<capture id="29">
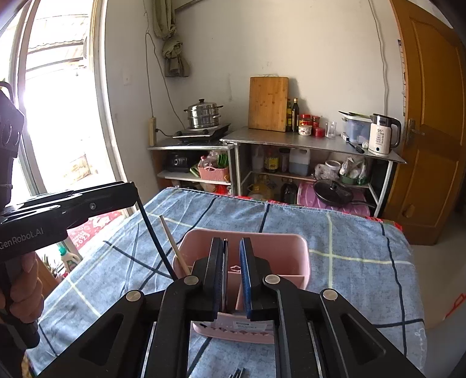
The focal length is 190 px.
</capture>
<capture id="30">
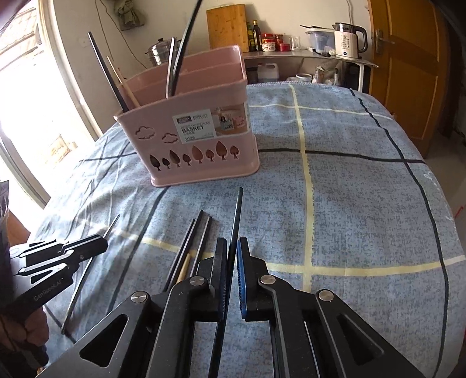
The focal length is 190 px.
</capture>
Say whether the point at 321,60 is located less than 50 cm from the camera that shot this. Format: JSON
{"answer": false}

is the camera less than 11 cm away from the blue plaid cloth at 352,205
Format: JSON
{"answer": false}

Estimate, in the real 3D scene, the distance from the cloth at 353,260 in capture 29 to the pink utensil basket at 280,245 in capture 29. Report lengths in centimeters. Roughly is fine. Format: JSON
{"answer_cm": 23}

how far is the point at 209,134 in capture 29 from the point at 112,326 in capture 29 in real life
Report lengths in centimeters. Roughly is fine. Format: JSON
{"answer_cm": 123}

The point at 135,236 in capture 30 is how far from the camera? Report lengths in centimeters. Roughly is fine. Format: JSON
{"answer_cm": 18}

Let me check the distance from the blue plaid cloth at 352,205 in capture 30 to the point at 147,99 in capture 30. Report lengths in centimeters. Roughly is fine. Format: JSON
{"answer_cm": 26}

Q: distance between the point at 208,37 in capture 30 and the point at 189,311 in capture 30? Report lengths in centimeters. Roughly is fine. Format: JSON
{"answer_cm": 169}

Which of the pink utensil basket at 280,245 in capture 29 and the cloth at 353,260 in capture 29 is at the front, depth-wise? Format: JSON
{"answer": "pink utensil basket"}

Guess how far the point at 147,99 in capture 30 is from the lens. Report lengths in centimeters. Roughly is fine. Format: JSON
{"answer_cm": 19}

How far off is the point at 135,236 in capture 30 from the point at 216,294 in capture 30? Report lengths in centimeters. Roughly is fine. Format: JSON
{"answer_cm": 15}

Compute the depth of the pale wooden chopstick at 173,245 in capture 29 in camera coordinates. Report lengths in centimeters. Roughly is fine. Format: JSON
{"answer_cm": 20}

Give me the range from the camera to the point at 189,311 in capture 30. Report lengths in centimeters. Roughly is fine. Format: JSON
{"answer_cm": 6}

